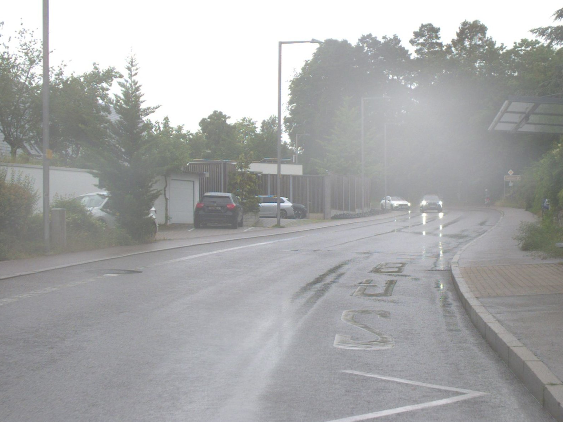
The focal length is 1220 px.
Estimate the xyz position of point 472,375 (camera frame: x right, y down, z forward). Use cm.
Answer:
(162, 138, 1036)

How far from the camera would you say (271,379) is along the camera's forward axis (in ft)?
33.1

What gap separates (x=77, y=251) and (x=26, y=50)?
767 inches

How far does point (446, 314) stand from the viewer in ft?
50.7

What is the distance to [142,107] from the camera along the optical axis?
3438 centimetres

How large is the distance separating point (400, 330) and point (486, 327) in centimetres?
98

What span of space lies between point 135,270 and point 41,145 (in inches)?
903

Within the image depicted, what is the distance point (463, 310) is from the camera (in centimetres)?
1572

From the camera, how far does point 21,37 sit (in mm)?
44753

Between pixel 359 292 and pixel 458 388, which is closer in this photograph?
pixel 458 388

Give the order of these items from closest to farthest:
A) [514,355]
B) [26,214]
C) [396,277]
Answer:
[514,355]
[396,277]
[26,214]

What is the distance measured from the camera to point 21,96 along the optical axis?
44440 millimetres

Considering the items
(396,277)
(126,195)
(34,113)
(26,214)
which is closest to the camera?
(396,277)

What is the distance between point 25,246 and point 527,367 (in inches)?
722

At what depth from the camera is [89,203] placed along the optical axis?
103 ft

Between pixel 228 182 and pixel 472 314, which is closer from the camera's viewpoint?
pixel 472 314

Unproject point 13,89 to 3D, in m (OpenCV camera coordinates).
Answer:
(-10.03, -4.52, 45.86)

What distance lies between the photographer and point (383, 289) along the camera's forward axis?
63.3ft

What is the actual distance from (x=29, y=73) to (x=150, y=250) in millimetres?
17299

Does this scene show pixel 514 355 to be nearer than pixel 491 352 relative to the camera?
Yes

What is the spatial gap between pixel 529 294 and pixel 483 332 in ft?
8.13

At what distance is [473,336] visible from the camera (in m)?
12.8

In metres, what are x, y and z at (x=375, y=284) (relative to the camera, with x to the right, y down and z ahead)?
(1.58, 1.22, 20.54)
